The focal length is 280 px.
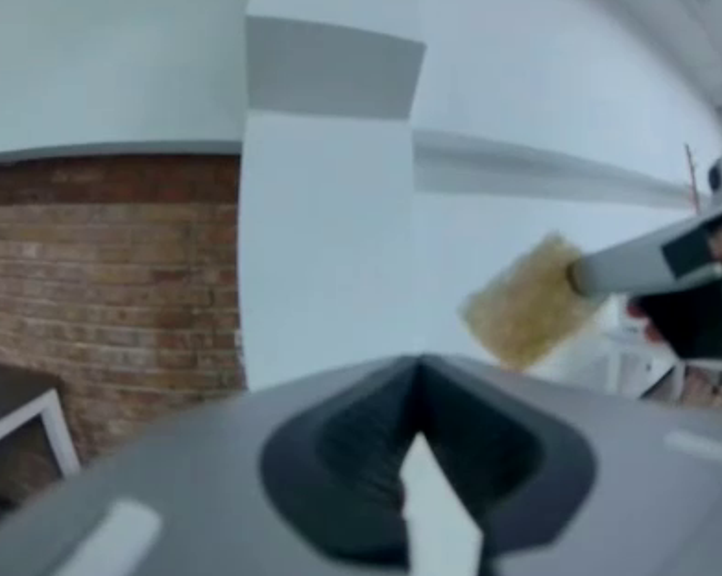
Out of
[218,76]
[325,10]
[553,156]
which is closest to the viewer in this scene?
[325,10]

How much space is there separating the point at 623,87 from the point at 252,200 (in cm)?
199.6

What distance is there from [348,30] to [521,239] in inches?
34.38

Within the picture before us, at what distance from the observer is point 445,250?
0.836 m

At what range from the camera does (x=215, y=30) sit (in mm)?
532

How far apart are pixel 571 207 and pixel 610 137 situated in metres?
0.471

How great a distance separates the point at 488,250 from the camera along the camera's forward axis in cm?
87.1

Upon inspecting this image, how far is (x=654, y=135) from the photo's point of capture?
988mm

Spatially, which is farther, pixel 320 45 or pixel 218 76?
pixel 218 76

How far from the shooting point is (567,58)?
2.537ft

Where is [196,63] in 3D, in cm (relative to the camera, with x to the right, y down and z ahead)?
(-46.0, -54.0, 53.8)

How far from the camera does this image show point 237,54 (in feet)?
1.523

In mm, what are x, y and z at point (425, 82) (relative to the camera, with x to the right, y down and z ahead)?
(173, -594, 648)

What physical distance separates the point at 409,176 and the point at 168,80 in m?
0.678

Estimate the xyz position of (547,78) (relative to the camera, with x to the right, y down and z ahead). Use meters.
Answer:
(0.749, -0.831, 0.756)

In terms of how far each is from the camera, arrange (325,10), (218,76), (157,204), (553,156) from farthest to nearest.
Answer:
1. (553,156)
2. (157,204)
3. (218,76)
4. (325,10)

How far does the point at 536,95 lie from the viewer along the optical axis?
2.453 ft

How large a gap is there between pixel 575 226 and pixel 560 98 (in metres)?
0.566

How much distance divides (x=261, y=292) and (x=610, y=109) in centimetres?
172.6

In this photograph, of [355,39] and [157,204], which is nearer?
[355,39]

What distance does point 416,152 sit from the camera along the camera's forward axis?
77.4 centimetres

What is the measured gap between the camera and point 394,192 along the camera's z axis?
63.5cm

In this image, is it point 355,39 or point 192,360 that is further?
point 192,360
